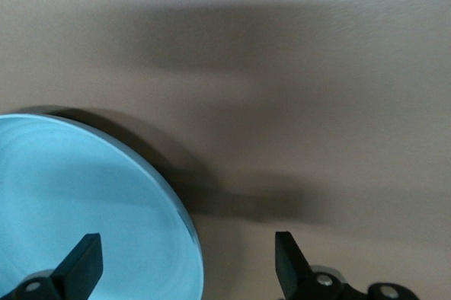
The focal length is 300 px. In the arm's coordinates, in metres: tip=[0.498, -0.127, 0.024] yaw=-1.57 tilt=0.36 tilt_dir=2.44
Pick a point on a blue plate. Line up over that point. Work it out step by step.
Blue plate: pixel (49, 180)
Spot straight below the gripper: (204, 200)
Gap right in the image ≈ -0.118 m
Gap up in the image ≈ 0.001 m
Image right, in the arm's axes = (cos(yaw), sin(yaw)) = (cos(-1.57), sin(-1.57)) = (0.001, -1.000)
Image up, in the arm's axes = (-sin(yaw), cos(yaw)) = (1.000, 0.001)
Move = gap right × image right + gap up × image up = -0.118 × (0.001, -1.000) + 0.001 × (1.000, 0.001) = (0.001, 0.118) m
New position = tip + move = (0.498, -0.127) + (0.001, 0.118) = (0.499, -0.009) m
Length of the move = √(0.001² + 0.118²) = 0.118 m
Lined up already (within 0.02 m)? 0.118 ≥ 0.02, so no
